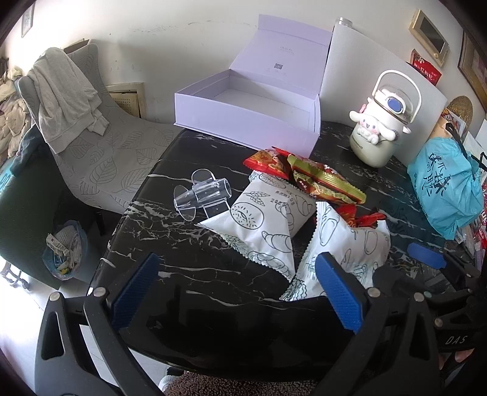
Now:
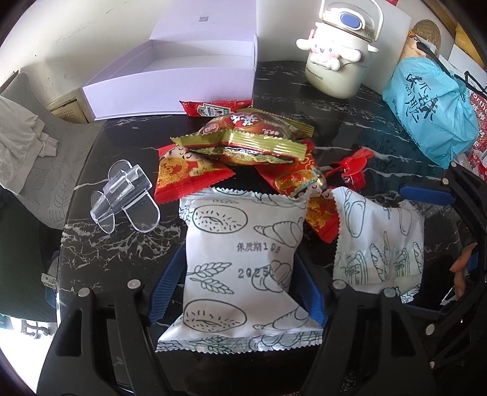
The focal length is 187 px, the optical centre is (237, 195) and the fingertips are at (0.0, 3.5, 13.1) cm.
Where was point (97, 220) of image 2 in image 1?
[177, 208]
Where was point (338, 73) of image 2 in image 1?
[376, 146]
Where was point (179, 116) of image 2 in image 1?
[251, 150]
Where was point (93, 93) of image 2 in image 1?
[182, 102]
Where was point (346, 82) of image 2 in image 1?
[380, 154]
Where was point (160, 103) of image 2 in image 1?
[240, 135]
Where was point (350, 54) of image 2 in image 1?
[387, 133]
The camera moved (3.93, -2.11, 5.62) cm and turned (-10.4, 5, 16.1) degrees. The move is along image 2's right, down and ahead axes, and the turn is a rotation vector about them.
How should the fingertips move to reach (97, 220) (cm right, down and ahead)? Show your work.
Same point in image 1: (177, 208)
Lens distortion: too large to triangulate
Depth ~ 11.7 cm
Right of the camera ~ -11.1 cm
Down from the camera ~ 2.0 cm
From the fingertips = (right, down, depth) - fingertips = (-11.1, 2.0, 11.7) - (0.0, 3.5, 13.1) = (-11.1, -1.5, -1.4) cm
Between the fingers? no
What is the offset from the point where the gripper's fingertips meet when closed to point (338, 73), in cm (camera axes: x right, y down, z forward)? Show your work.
Same point in image 1: (376, 146)
Lens distortion: too large to triangulate
Depth ~ 19.4 cm
Right of the camera ~ 14.3 cm
Down from the camera ~ -17.3 cm
From the fingertips = (right, down, depth) - fingertips = (14.3, -17.3, 19.4) - (0.0, 3.5, 13.1) = (14.3, -20.8, 6.3) cm
Between the fingers? no
